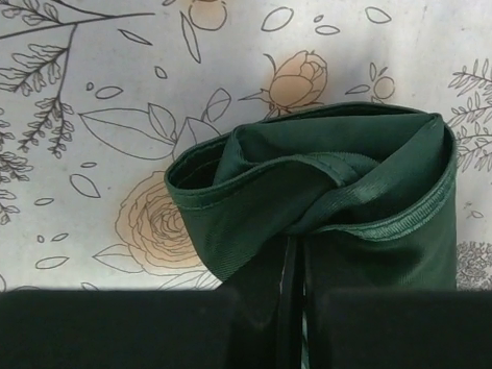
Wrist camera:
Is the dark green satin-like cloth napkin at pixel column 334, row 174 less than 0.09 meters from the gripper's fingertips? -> Yes.
